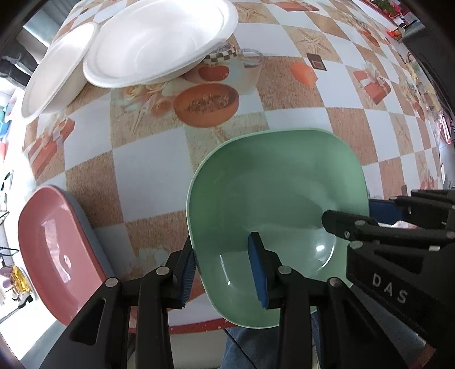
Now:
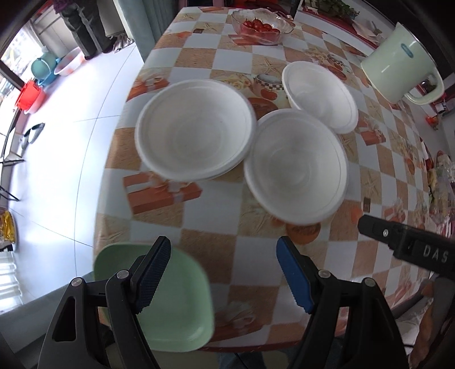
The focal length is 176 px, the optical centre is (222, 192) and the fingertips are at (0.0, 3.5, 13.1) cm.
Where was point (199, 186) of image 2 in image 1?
[72, 119]
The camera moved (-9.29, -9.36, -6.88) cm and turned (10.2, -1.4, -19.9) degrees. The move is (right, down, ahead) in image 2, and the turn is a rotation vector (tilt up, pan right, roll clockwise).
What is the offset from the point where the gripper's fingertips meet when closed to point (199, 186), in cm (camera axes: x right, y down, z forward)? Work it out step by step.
Same point in image 1: (72, 119)
Lens distortion: too large to triangulate
Estimated depth ≈ 20.8 cm
Right of the camera = (x - centre x) × depth / focal length = (199 - 222) × 20.8 / 176 = -2.7 cm
Down from the camera = (y - centre y) × depth / focal length = (186 - 192) × 20.8 / 176 = -0.7 cm
From the fingertips = (right, down, depth) - fingertips = (-2.7, -0.7, 20.8) - (0.0, 3.5, 13.1) = (-2.7, -4.2, 7.7) cm
Between the fingers? no
